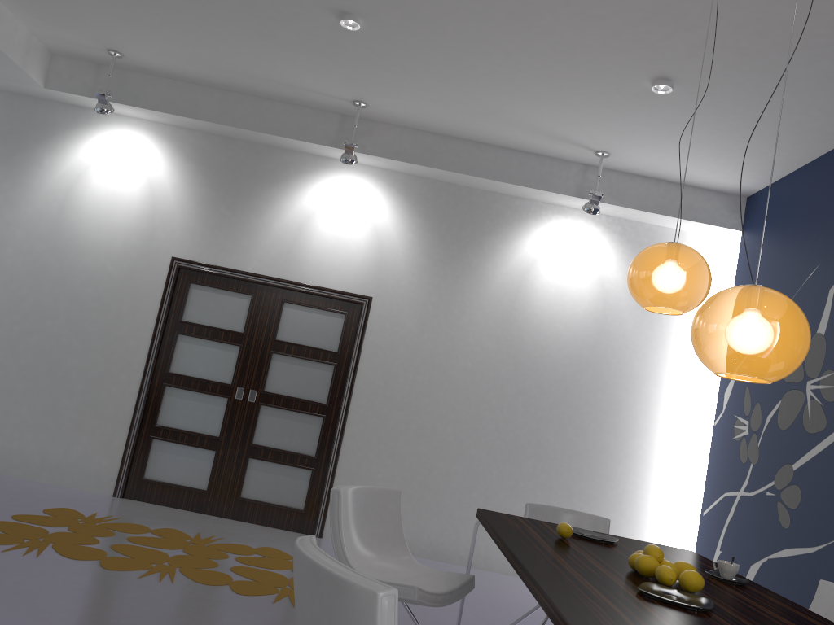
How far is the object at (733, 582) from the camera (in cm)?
296.4
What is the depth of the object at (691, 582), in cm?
253.1
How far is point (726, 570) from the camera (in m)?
2.940
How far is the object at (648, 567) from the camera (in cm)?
265.9
